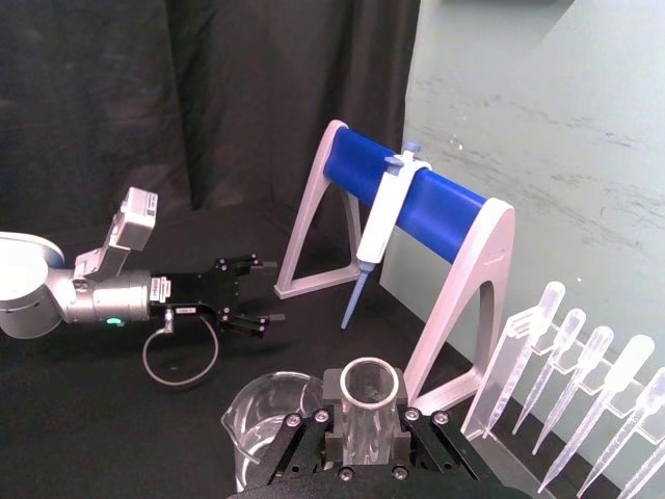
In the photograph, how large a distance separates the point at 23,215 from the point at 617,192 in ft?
3.30

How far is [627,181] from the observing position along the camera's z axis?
2.034 ft

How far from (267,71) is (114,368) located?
616mm

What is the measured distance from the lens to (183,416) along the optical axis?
0.46 m

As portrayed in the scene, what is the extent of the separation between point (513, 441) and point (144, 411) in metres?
0.42

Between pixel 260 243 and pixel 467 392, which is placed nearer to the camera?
pixel 467 392

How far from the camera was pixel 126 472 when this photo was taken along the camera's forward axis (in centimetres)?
39.9

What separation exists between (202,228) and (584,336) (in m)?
0.75

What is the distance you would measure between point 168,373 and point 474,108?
2.369 feet

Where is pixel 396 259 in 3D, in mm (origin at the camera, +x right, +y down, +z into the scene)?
(177, 25, 1123)

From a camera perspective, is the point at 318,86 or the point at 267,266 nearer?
the point at 267,266

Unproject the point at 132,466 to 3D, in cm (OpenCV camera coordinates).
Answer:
(-19.9, 21.5, 40.4)

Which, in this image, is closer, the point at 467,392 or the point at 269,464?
the point at 269,464

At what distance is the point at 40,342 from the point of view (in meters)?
0.53

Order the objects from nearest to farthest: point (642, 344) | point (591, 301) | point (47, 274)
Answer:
point (642, 344)
point (47, 274)
point (591, 301)

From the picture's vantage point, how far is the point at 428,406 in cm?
48.3

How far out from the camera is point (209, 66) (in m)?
0.77

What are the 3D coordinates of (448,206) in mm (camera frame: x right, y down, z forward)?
(115, -44, 405)

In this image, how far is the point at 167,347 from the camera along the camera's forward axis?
1.767ft

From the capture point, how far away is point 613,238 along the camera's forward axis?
653 mm

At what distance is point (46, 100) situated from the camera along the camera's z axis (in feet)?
2.15

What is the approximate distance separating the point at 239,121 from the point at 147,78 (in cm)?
19.5

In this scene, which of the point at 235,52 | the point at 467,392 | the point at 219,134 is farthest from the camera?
the point at 219,134
